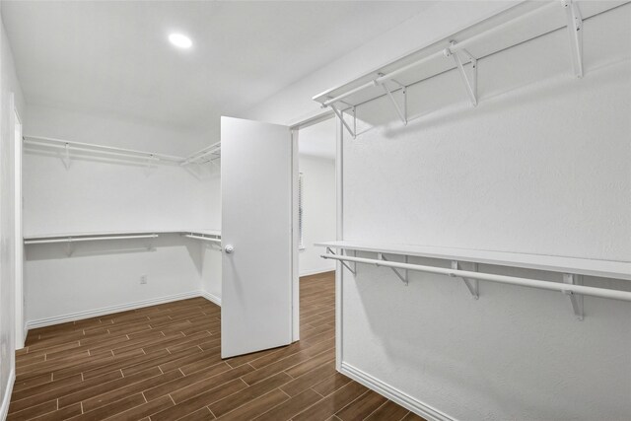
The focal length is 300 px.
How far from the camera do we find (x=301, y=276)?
19.3 ft

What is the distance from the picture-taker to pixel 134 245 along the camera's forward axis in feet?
12.6

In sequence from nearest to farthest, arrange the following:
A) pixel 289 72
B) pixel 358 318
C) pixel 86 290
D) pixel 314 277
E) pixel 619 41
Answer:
pixel 619 41 → pixel 358 318 → pixel 289 72 → pixel 86 290 → pixel 314 277

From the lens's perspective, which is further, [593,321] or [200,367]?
[200,367]

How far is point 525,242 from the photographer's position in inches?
54.1

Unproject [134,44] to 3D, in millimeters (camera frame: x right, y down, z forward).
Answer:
(-1312, -1201, 2178)

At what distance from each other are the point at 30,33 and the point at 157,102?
1.26 m

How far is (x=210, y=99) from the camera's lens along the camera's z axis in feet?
10.5

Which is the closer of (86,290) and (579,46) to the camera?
(579,46)

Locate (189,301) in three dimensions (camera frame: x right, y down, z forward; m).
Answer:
(-1.74, 1.26, 4.16)

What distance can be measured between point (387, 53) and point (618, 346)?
73.4 inches

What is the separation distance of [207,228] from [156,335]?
5.23 ft

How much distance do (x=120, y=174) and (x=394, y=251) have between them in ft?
12.2

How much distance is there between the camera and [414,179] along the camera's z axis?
1.80 meters

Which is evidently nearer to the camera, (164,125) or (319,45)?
(319,45)

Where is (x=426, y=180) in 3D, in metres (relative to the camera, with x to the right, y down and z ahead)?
(0.65, -0.17, 1.75)

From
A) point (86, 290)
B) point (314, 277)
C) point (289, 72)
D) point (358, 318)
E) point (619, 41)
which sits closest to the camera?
point (619, 41)

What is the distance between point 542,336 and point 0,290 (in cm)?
286

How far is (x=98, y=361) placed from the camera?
250 centimetres

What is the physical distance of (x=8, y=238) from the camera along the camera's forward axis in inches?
81.7

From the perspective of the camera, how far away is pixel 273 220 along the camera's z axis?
107 inches

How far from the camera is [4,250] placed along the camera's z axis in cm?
190

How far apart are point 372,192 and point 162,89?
2.37 metres
